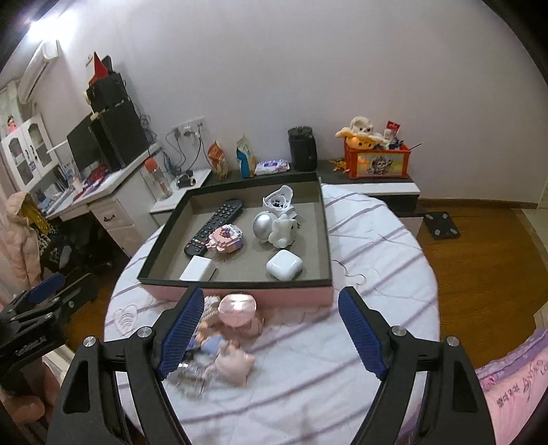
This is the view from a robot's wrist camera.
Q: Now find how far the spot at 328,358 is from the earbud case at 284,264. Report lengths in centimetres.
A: About 13.5 centimetres
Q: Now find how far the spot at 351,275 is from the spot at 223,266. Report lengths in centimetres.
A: About 19.4 centimetres
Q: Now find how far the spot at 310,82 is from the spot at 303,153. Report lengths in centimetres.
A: About 39.7 centimetres
